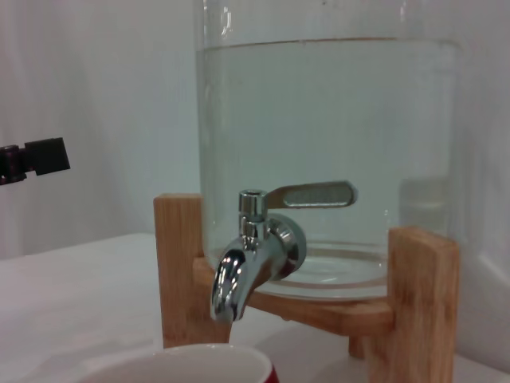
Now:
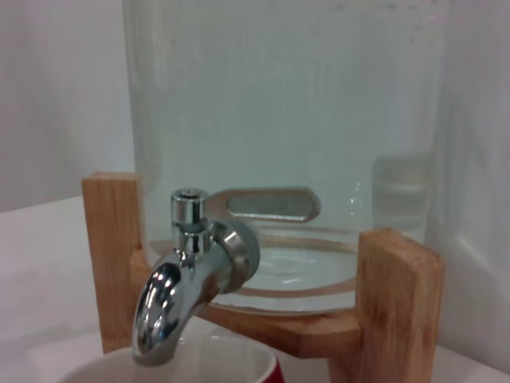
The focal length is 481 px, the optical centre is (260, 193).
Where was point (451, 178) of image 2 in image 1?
[471, 201]
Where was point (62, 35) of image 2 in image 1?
[117, 92]
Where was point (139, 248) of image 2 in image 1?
[200, 256]
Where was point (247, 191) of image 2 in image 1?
[299, 186]
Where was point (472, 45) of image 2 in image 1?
[481, 85]
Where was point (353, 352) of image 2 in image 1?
[386, 332]
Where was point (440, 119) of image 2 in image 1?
[458, 149]
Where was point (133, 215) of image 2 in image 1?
[195, 228]
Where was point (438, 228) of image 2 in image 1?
[462, 248]
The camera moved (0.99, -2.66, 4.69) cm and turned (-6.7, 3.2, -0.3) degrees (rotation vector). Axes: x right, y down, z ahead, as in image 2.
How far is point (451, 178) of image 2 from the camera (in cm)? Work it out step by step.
In image 1: (471, 201)
Lens distortion: small
Corrected for the turn = (471, 201) rotated by (6.7, -3.2, 0.3) degrees = (441, 146)
Parallax in y = 146 - 178 = -32 px
Pixels from centre = 146 - 193 = -47 px
Depth = (focal length × move down - pixels from centre × move ahead) / parallax = (481 × (-2.66) - (-47) × 4.69) / (-32) = (-1279.46 - (-220.43)) / (-32) = -1059.03 / (-32) = 33.1 cm
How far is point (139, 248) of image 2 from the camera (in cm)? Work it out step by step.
In image 1: (200, 256)
Lens distortion: small
Corrected for the turn = (200, 256) rotated by (6.7, -3.2, 0.3) degrees = (173, 199)
Parallax in y = 199 - 248 = -49 px
Pixels from centre = 199 - 193 = 6 px
Depth = (focal length × move down - pixels from centre × move ahead) / parallax = (481 × (-2.66) - 6 × 4.69) / (-49) = (-1279.46 - 28.14) / (-49) = -1307.6 / (-49) = 26.7 cm
